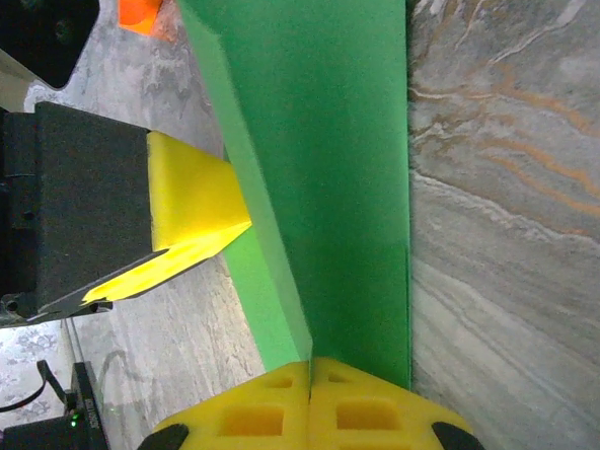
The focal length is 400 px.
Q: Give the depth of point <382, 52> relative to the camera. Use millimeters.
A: Estimated at 89 millimeters.
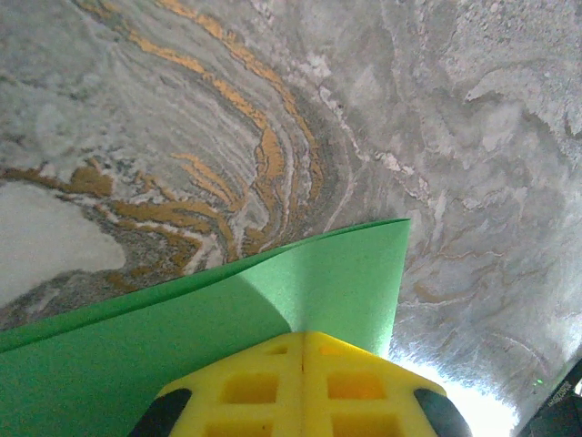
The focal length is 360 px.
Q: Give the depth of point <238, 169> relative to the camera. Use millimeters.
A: Estimated at 67 millimeters.
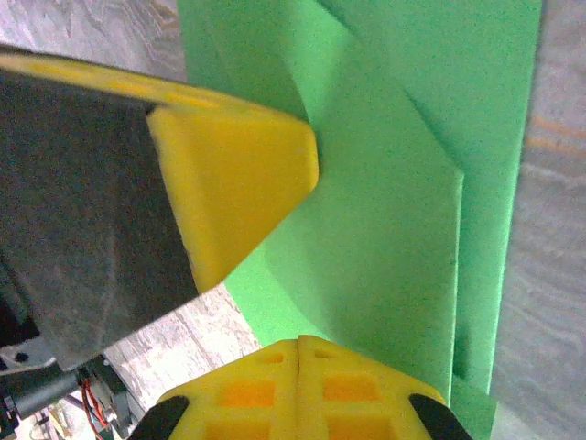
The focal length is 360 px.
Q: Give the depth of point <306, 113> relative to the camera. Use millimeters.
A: Estimated at 85 millimeters.
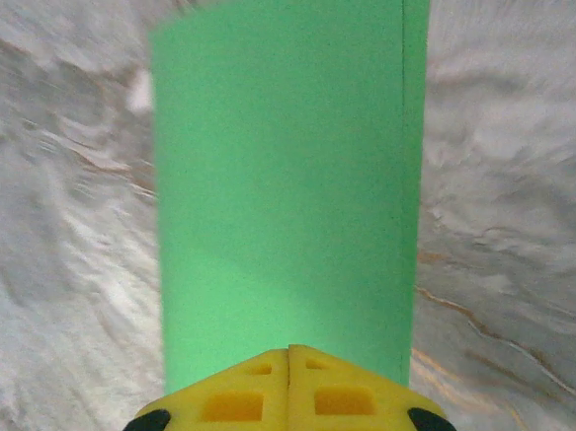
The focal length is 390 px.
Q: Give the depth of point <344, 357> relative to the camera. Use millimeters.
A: Estimated at 121 millimeters.
